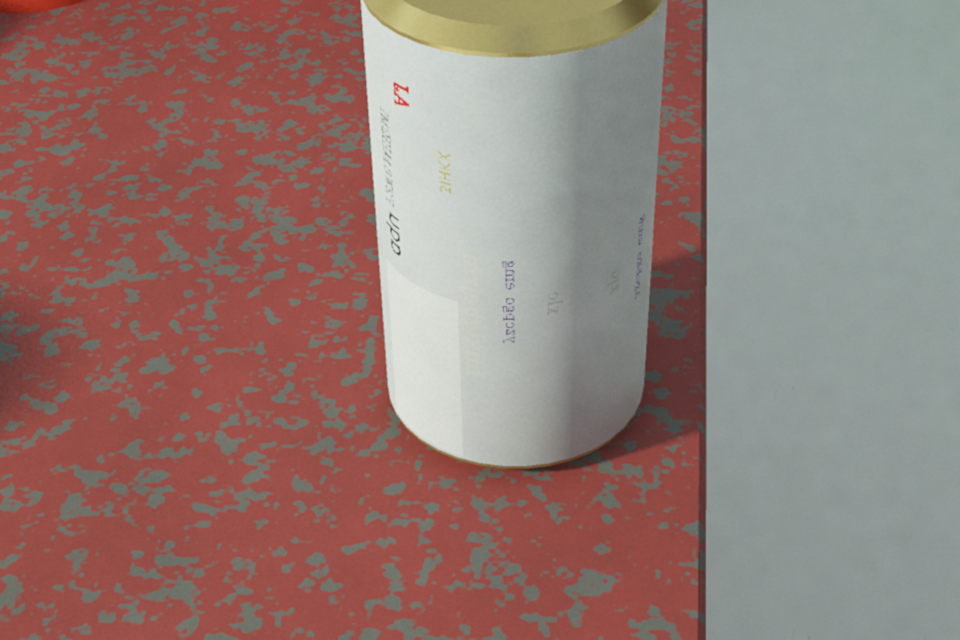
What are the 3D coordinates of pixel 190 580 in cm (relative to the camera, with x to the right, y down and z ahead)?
(-6.7, 6.0, 36.6)

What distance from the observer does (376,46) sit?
33.5cm

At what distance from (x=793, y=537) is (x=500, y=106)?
115.0 cm

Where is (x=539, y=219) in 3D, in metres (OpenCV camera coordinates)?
(0.013, -0.022, 0.342)

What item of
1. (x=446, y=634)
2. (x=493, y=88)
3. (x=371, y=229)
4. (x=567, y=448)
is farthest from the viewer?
(x=371, y=229)

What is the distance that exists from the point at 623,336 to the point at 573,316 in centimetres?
2.1

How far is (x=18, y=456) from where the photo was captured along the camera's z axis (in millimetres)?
400

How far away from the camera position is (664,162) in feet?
1.64

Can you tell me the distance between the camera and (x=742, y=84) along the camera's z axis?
6.692 ft

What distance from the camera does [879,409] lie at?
1.55 meters

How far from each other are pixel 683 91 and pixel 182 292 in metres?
0.19

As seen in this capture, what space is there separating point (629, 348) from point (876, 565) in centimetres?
107.2

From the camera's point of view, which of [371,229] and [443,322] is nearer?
[443,322]

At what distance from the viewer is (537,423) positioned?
378mm

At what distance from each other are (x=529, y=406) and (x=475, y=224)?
53 mm

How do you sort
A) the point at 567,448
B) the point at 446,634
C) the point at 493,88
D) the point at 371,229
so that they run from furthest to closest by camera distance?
the point at 371,229, the point at 567,448, the point at 446,634, the point at 493,88

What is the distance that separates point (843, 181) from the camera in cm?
186.0

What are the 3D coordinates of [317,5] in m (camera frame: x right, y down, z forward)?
(-0.060, -0.116, 0.589)

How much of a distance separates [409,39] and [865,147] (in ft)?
5.48

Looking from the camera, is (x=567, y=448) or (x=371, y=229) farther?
(x=371, y=229)

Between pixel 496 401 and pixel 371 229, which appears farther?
pixel 371 229

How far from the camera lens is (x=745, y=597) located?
1.36 meters

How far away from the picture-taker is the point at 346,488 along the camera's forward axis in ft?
1.27
